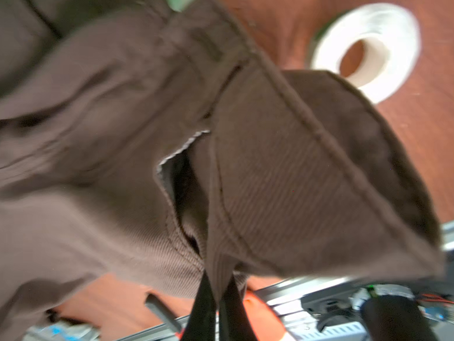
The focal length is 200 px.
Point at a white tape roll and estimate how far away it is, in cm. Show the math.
Pixel: (373, 51)
Edges: (332, 23), (412, 69)
Apparent size = √((412 - 332)² + (69 - 23)²) = 92 px
Physical size ≈ 5.3 cm
Distance from the camera = focal length × physical size / apparent size = 200 × 5.3 / 92 = 11.5 cm
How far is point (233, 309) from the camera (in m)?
0.066
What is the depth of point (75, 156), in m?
0.180
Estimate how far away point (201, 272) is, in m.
0.134
